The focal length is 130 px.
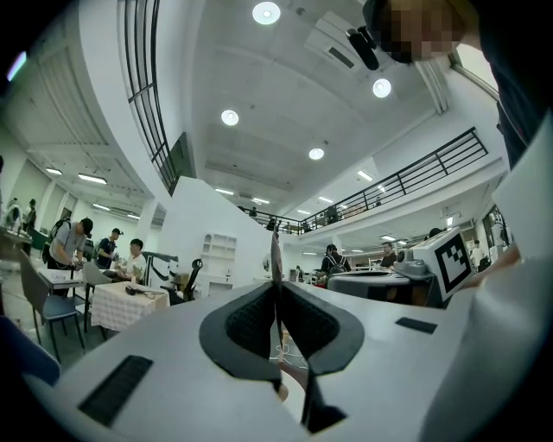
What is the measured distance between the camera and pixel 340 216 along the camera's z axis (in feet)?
18.760

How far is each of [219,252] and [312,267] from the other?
6.745 m

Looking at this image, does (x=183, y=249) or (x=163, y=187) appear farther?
(x=183, y=249)

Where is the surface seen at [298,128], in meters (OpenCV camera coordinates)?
(0.921, -3.886, 4.911)

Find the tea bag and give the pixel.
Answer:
[275,256]

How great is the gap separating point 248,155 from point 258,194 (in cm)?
382.0

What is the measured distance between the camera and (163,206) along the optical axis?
10.827ft

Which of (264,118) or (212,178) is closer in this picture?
(264,118)

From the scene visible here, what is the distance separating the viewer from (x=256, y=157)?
6643 mm

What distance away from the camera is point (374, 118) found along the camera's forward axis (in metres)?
3.785

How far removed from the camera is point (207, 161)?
264.11 inches

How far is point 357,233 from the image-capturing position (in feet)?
16.152

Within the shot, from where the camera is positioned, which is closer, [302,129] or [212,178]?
[302,129]

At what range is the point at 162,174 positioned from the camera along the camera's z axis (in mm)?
3193

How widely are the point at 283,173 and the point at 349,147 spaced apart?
3.991 metres

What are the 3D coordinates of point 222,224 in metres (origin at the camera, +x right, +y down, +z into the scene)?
(-1.897, 0.230, 4.322)

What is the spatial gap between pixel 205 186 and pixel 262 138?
3.408 m

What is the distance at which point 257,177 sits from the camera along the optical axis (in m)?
8.165
